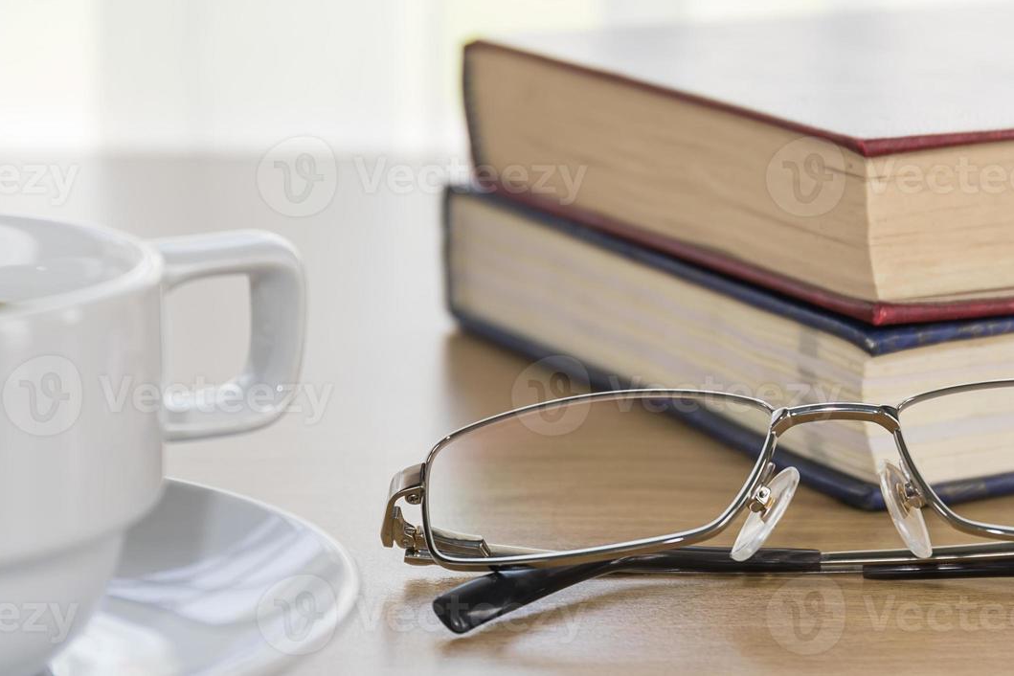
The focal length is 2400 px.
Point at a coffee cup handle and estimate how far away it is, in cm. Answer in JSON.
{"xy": [267, 331], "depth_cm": 34.8}
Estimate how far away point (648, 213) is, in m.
0.429
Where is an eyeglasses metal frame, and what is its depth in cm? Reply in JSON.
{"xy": [925, 492], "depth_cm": 34.8}
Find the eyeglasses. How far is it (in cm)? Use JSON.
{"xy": [917, 463], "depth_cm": 37.0}
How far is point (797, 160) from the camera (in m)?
0.379
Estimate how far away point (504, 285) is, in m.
0.475
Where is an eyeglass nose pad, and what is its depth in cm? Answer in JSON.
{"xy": [764, 513], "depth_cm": 35.6}
